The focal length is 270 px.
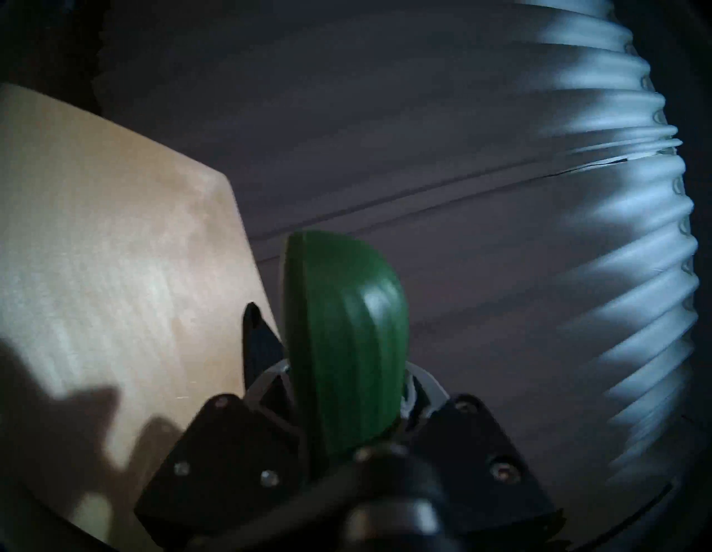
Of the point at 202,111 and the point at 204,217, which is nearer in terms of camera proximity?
the point at 204,217

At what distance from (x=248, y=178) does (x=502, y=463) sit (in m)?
1.03

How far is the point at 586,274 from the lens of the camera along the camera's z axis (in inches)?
41.02

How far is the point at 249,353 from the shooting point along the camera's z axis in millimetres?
298

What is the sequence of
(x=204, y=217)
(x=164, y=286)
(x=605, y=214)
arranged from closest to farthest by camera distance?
(x=164, y=286) < (x=204, y=217) < (x=605, y=214)

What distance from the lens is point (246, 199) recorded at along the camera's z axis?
941mm

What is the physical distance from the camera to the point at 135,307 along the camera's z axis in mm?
168

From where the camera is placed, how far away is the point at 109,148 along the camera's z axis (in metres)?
0.17

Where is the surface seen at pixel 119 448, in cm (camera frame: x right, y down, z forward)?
(-13.0, 9.7, 11.9)

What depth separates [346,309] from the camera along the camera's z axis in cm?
6.6

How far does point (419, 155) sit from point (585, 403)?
4.510 feet

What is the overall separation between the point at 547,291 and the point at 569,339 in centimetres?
26.1

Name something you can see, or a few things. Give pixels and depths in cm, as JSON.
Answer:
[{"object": "green handle", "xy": [347, 347], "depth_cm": 6.6}]

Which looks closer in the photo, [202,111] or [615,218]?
[202,111]

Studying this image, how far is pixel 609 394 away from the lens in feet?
3.59

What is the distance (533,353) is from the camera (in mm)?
1070

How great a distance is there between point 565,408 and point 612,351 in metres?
0.36

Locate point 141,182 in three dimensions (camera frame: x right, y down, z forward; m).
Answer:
(-0.176, -0.077, 0.203)
